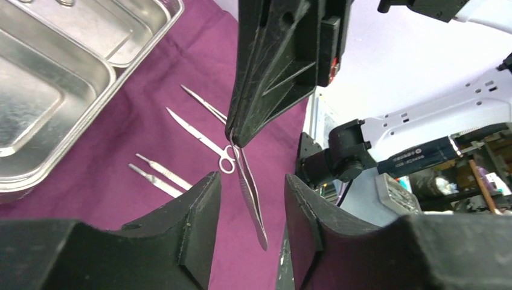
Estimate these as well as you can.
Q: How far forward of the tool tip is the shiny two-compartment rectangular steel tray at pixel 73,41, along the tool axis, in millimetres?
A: about 173 mm
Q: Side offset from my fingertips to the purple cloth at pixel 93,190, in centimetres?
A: left by 16.6 cm
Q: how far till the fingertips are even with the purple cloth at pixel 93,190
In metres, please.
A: about 0.055 m
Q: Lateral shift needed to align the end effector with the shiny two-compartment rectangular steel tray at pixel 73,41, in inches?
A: left by 7.3 in
